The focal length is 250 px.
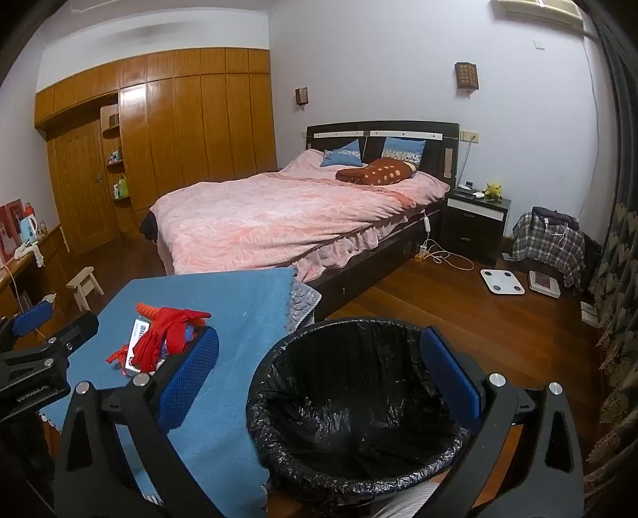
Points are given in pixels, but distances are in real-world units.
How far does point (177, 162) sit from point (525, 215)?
3734 mm

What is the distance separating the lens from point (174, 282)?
25.21 inches

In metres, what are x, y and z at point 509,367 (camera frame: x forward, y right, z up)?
(0.766, 0.842, -0.473)

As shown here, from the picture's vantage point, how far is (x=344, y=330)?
0.449m

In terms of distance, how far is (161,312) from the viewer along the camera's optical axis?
0.388 metres

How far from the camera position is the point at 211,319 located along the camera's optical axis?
19.55 inches

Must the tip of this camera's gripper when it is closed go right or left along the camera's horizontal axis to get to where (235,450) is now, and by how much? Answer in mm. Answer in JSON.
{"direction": "left", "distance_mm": 116}

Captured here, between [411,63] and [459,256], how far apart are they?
5.923 feet

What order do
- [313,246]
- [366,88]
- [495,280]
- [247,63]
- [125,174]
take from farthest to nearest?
[247,63] > [125,174] > [366,88] > [495,280] > [313,246]

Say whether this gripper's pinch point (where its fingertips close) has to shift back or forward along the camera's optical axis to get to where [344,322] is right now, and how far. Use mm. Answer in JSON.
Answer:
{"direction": "forward", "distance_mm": 322}

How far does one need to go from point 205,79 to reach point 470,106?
3181 millimetres

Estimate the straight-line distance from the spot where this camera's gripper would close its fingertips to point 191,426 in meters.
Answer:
0.319

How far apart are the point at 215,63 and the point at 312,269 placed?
3370mm

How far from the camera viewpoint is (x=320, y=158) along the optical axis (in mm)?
2484

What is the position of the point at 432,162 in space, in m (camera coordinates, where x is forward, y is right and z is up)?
(1.807, 0.962, 0.847)

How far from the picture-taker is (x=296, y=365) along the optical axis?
40.4cm

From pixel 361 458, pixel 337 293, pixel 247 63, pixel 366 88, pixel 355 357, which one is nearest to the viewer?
pixel 361 458

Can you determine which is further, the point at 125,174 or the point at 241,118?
the point at 241,118

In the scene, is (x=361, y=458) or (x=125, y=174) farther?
(x=125, y=174)

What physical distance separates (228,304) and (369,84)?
2.541 meters

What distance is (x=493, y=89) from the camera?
1194mm

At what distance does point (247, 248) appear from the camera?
2.902ft

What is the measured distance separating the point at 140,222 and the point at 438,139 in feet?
11.442

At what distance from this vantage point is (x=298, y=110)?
113.60 inches

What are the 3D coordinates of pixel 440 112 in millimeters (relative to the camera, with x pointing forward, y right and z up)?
(1644, 1044, 1295)

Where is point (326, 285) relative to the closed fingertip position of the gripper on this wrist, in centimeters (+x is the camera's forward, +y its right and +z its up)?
(98.6, 3.0, -7.4)

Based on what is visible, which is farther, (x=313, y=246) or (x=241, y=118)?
(x=241, y=118)
